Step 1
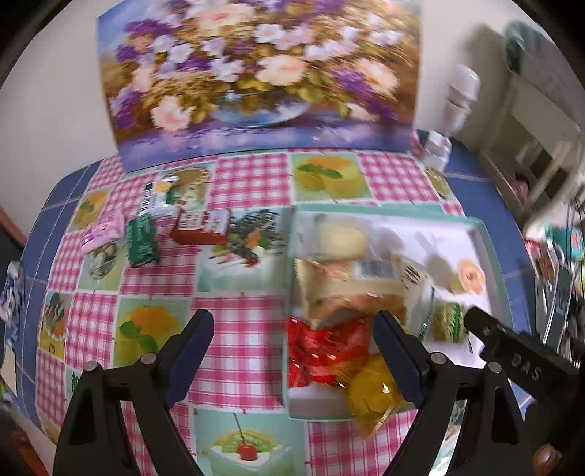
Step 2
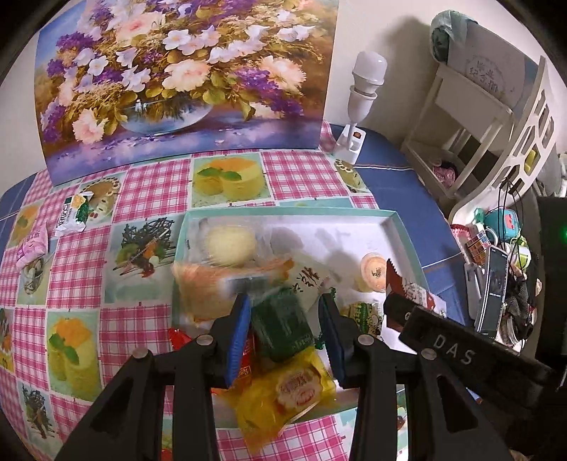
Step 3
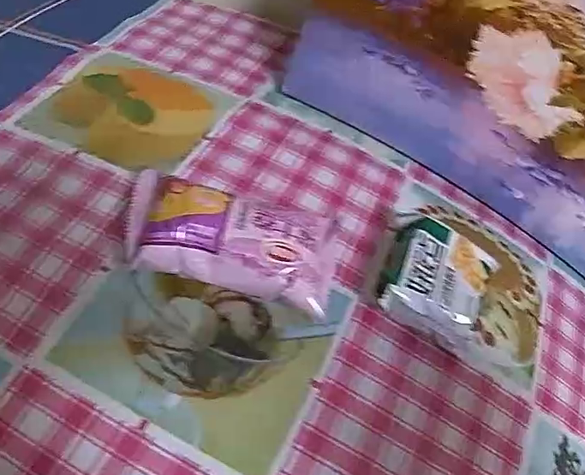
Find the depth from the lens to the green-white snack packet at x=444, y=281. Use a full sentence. The camera sees the green-white snack packet at x=444, y=281 at a depth of 284 mm.
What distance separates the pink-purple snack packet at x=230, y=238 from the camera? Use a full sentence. The camera is separated from the pink-purple snack packet at x=230, y=238 by 246 mm.
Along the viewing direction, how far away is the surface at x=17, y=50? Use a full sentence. The camera sees the surface at x=17, y=50 at a depth of 375 mm.
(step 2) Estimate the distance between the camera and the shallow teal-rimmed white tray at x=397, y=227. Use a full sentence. The shallow teal-rimmed white tray at x=397, y=227 has a depth from the camera of 296 mm.
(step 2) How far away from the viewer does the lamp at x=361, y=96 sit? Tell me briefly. The lamp at x=361, y=96 sits 219 mm from the camera.
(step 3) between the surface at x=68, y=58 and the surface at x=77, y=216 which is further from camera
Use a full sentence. For the surface at x=68, y=58 versus the surface at x=77, y=216, the deeper object is the surface at x=68, y=58.
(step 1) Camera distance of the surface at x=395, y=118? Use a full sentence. Along the camera's viewing axis, the surface at x=395, y=118 is 327 mm out.
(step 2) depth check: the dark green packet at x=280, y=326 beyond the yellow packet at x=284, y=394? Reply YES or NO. YES
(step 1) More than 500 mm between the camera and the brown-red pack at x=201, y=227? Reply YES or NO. NO
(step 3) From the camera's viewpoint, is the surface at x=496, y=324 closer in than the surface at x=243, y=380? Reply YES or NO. NO
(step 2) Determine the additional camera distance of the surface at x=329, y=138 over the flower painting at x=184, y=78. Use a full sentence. The surface at x=329, y=138 sits deeper in the scene than the flower painting at x=184, y=78, by 186 mm.
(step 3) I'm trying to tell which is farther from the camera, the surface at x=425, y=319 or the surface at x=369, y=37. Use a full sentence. Of the surface at x=425, y=319 and the surface at x=369, y=37, the more distant from the viewpoint is the surface at x=369, y=37.
